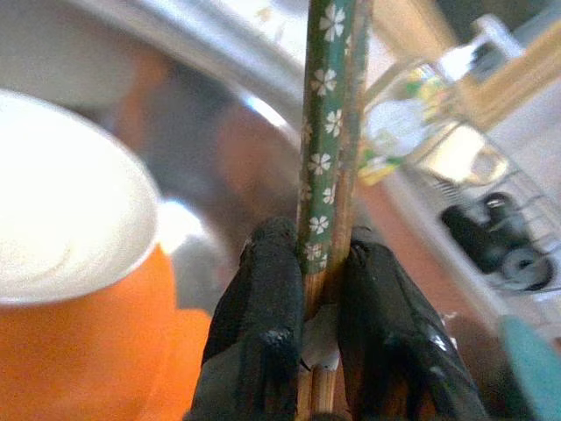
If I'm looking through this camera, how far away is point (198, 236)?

35.1 cm

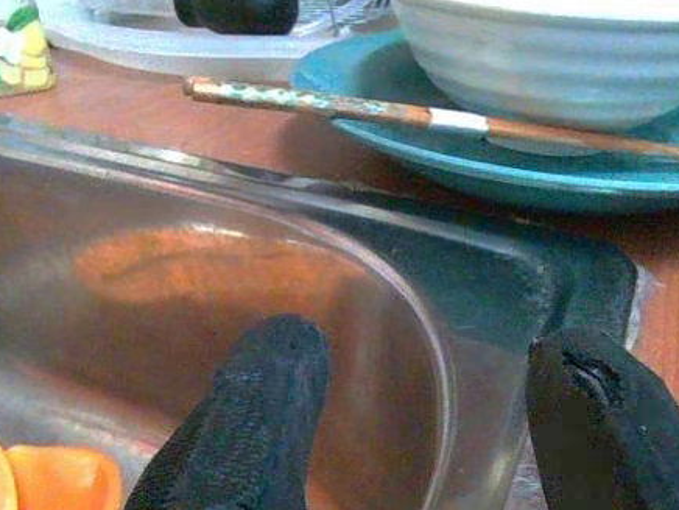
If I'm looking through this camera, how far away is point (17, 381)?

36.3 cm

